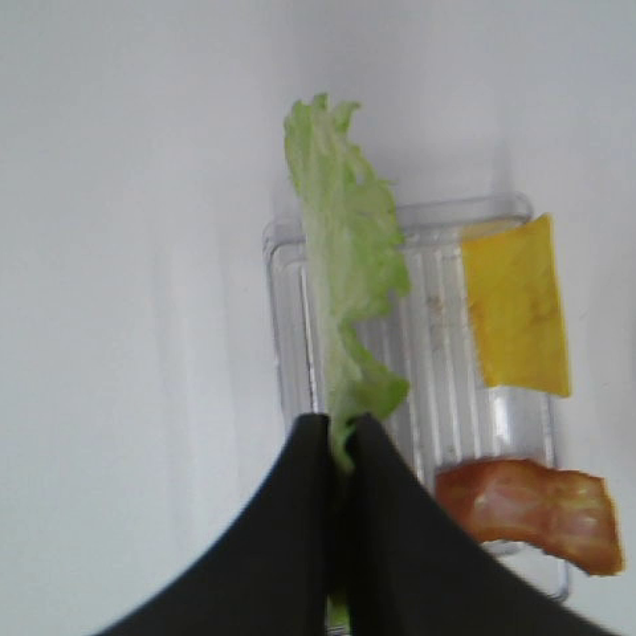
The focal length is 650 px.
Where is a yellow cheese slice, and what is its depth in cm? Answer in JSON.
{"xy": [510, 270], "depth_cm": 33.0}
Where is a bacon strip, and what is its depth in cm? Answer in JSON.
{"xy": [513, 500], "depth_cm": 35.4}
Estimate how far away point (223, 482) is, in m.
0.358
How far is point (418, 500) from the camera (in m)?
0.087
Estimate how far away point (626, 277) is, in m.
0.372
